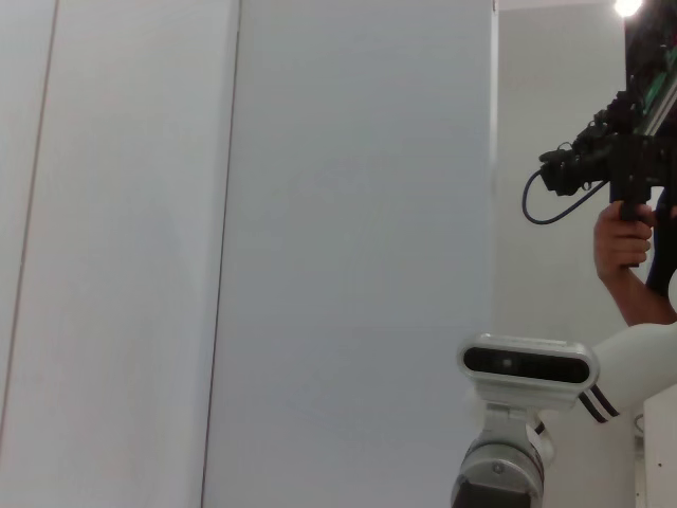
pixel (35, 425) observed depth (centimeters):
55
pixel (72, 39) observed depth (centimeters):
60
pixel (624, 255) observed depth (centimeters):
75
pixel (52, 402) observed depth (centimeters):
57
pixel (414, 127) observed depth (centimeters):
82
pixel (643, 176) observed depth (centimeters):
73
